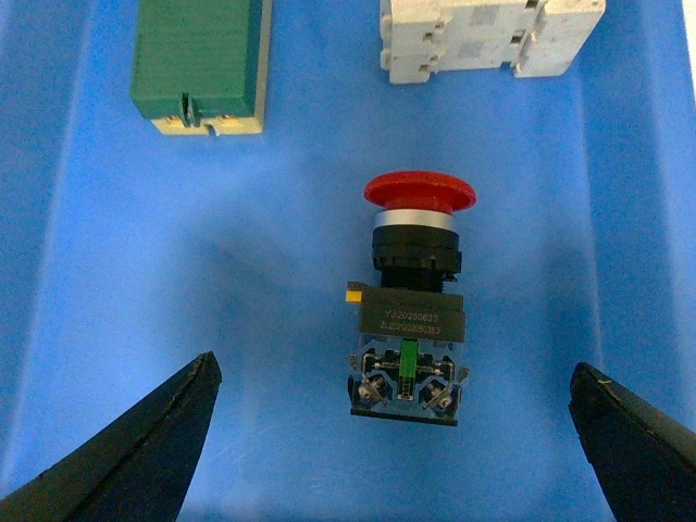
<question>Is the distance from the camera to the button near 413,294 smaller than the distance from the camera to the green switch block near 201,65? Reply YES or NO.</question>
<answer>YES</answer>
